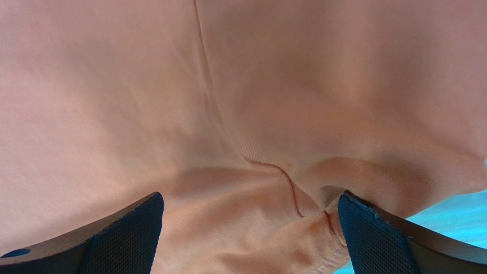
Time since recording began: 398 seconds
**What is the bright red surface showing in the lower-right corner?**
That surface is turquoise blue, not red.

**Determine whether the spot located at x=254, y=252 is within 20 millimeters of the end-effector fingertips.**
no

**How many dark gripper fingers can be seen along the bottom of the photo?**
There are two dark gripper fingers.

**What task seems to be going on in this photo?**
Handling a piece of fabric

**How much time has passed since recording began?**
398 seconds have passed since recording began.

